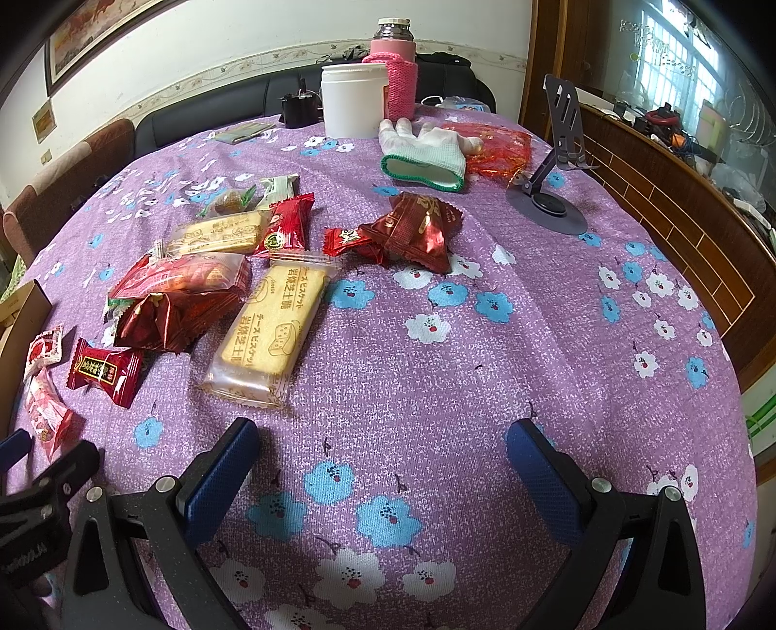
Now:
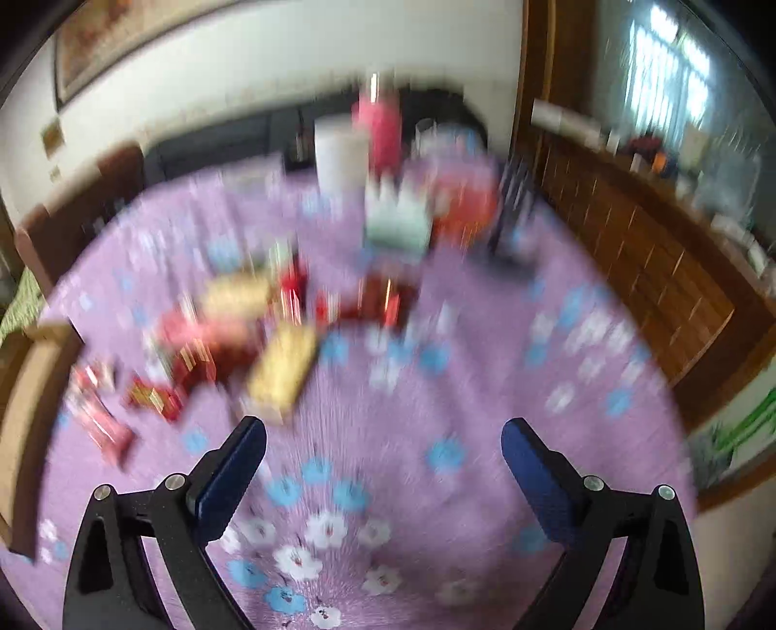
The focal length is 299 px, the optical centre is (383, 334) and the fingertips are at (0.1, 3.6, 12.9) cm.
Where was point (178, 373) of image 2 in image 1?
[132, 336]
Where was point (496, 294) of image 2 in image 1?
[549, 242]
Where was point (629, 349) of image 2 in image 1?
[699, 310]
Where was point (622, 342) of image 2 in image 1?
[690, 302]
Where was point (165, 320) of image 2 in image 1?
[129, 274]
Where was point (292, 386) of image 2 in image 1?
[287, 352]
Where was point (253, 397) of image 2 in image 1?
[229, 366]
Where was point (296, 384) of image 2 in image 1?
[293, 348]
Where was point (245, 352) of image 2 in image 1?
[222, 306]
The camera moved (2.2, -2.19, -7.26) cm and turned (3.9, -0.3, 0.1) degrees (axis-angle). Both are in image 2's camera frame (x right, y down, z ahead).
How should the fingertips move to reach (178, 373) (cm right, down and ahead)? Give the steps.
In image 1: (132, 336)
Lens distortion: too large to triangulate
Depth ≈ 19.1 cm
Right of the camera ≈ -15.9 cm
Down from the camera ≈ 3.0 cm
From the fingertips = (right, down, depth) - fingertips = (-15.9, 3.0, 19.1) - (0.1, 3.6, 12.9) = (-16.0, -0.6, 6.2) cm
Would closing now pinch that exact spot? no
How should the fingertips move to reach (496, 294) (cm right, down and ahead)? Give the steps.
In image 1: (549, 242)
Lens distortion: too large to triangulate
Depth ≈ 27.8 cm
Right of the camera ≈ 11.1 cm
Down from the camera ≈ -4.0 cm
From the fingertips = (right, down, depth) - fingertips = (11.1, -4.0, 27.8) - (0.1, 3.6, 12.9) = (11.0, -7.6, 14.9) cm
Would closing now pinch that exact spot? no
